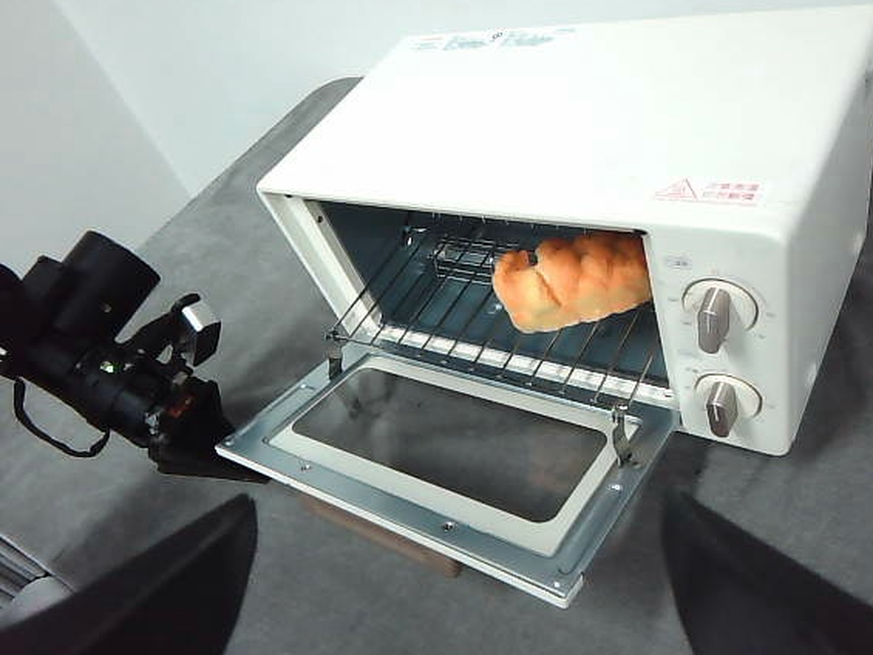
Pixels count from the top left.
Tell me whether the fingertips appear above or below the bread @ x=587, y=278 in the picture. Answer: below
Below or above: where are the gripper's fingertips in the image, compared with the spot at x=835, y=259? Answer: below
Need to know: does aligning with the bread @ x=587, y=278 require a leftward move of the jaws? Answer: no
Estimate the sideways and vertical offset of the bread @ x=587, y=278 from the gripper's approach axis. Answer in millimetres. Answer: right by 81 / down by 45
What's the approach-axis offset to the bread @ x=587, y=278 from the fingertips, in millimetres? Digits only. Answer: 316
